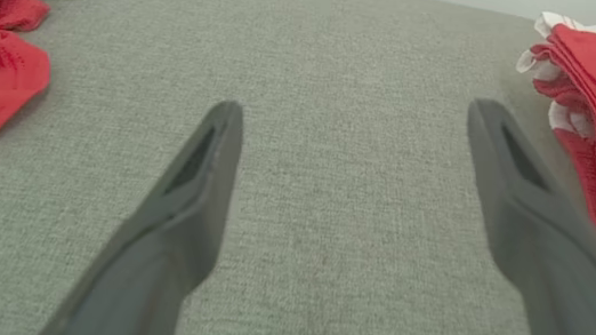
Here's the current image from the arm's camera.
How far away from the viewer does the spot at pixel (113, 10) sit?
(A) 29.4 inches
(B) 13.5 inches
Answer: B
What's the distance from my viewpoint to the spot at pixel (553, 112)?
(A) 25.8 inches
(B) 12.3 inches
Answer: B
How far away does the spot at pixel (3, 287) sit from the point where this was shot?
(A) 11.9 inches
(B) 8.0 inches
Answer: B
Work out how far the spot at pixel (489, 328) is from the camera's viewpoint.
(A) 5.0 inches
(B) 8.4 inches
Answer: B
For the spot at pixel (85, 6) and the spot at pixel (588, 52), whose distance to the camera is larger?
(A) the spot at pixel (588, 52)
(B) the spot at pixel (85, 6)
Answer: B
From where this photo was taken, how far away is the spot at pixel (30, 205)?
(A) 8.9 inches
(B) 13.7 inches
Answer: A
